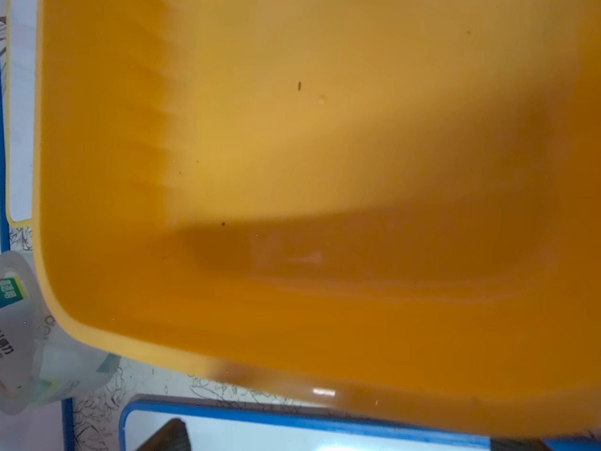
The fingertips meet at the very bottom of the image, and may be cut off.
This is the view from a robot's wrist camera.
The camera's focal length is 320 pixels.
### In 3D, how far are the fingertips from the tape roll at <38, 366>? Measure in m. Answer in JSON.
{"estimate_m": 0.221}

